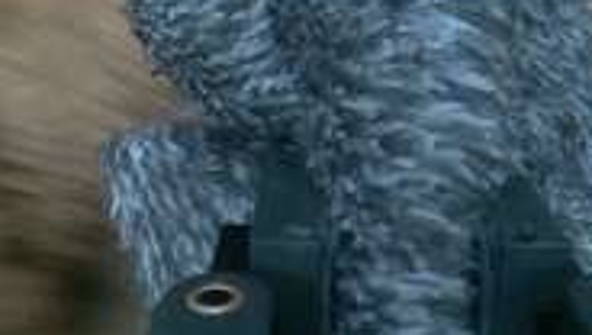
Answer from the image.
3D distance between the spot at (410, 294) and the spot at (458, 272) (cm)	0.6
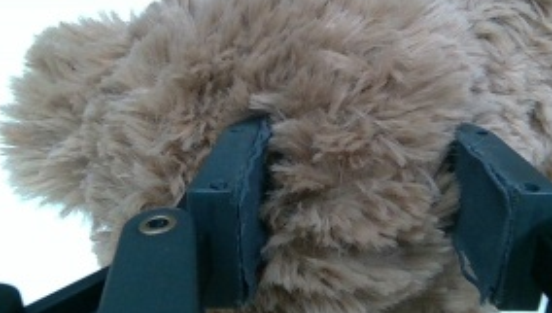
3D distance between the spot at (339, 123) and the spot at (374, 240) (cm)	2.4
